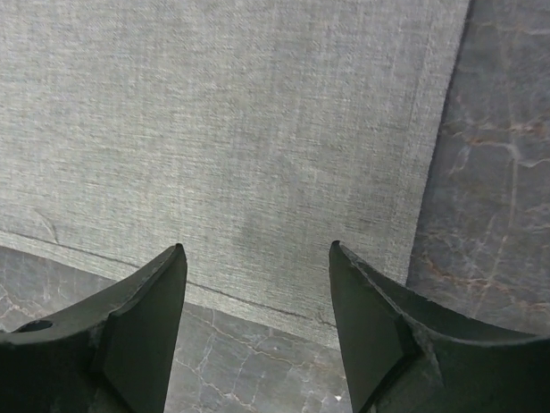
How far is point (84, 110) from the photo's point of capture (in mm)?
195

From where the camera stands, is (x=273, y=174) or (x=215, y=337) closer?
(x=273, y=174)

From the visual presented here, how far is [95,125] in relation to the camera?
19.4 centimetres

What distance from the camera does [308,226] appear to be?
17.3cm

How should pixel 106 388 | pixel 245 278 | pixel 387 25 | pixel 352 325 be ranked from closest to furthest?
pixel 106 388, pixel 352 325, pixel 387 25, pixel 245 278

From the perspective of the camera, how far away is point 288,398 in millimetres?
188

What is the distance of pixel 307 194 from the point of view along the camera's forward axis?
0.560ft

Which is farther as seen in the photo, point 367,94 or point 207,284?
point 207,284

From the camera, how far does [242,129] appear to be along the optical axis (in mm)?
174

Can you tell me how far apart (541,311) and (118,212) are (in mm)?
195

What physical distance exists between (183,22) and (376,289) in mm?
146

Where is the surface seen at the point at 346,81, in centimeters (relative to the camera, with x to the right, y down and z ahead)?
(2.9, -5.1, 16.0)

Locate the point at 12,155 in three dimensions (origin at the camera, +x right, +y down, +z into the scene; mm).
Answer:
(-148, -28, 211)

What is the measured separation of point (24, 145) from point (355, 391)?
20.8 cm

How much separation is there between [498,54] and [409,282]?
0.094 m

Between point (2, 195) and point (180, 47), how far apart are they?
5.48 inches

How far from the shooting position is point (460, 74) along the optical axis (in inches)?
5.86

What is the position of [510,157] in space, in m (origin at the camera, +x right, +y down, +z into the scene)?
(0.089, -0.018, 0.149)

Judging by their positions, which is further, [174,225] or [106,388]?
[174,225]

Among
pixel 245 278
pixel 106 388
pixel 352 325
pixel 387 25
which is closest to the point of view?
pixel 106 388

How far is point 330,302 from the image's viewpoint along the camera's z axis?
17.5 cm

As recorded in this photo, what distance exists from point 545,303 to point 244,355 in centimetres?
13.2

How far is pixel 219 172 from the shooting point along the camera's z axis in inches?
7.09
